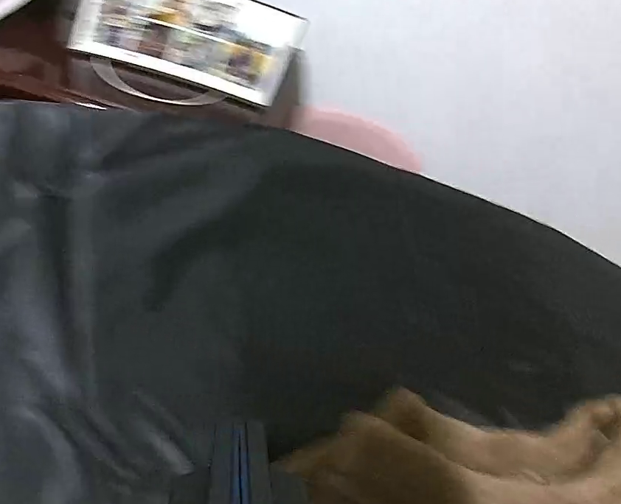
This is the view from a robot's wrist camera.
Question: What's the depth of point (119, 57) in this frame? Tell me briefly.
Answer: The depth is 54.8 centimeters.

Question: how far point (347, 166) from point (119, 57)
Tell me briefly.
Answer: Somewhere around 43.1 centimeters.

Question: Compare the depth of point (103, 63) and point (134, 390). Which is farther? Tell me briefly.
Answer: Point (103, 63), I'd say.

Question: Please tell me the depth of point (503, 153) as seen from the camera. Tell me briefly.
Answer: Approximately 89.9 centimeters.

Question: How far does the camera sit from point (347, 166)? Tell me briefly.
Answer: Roughly 30.1 centimeters.

